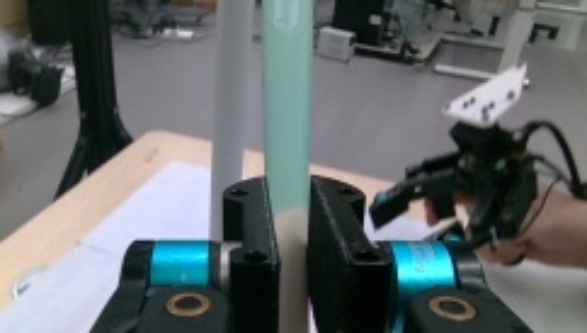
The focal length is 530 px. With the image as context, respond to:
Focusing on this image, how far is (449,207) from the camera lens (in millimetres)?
502

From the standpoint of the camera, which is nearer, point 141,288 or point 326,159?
point 141,288

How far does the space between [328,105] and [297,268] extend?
252.5cm

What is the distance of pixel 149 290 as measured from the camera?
2.92 inches

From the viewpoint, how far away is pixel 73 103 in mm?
2329

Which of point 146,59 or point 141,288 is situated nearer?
point 141,288

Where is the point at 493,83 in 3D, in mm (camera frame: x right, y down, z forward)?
(167, -69, 469)

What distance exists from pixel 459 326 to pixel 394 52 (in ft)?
11.06

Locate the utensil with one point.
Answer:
(287,64)

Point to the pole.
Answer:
(234, 40)

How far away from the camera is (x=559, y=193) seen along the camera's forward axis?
19.19 inches

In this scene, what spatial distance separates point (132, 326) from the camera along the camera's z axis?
0.07 m

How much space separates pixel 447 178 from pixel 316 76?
8.297ft

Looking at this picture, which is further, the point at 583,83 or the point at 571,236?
the point at 583,83

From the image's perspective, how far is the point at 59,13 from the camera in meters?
2.95

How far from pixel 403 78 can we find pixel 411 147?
0.88m

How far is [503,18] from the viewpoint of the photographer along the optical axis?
4.03 m

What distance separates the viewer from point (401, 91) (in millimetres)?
2867

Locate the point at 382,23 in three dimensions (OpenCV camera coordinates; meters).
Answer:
(0.512, -0.842, 3.238)
